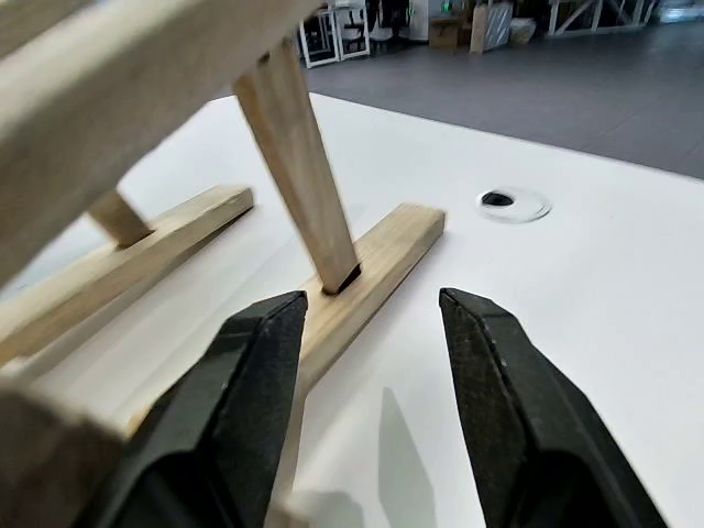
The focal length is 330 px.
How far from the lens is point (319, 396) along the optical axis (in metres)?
0.163

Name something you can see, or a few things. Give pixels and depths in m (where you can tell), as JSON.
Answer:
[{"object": "thin crossbar", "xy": [293, 153]}, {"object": "flat bar", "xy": [363, 281], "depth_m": 0.190}]

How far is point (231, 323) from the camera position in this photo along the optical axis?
0.074 metres

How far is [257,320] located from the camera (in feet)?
0.244

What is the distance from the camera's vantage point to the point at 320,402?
0.161 meters

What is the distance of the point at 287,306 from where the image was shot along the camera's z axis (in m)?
0.087

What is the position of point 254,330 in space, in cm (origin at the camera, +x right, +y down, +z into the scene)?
(-2.4, 1.1, 7.1)

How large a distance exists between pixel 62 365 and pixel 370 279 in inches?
7.81

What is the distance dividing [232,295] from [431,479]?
0.563 feet

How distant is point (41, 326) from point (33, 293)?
0.113ft

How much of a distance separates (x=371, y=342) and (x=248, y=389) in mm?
123

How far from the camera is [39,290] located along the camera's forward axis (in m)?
0.233

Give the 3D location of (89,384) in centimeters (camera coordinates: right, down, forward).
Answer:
(-15.9, 6.0, 19.2)

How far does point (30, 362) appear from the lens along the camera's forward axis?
0.696ft

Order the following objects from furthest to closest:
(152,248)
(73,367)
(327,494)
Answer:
(152,248), (73,367), (327,494)

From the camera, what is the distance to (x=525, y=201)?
0.935ft

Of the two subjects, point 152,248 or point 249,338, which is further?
point 152,248

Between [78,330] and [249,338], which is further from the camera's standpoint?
[78,330]
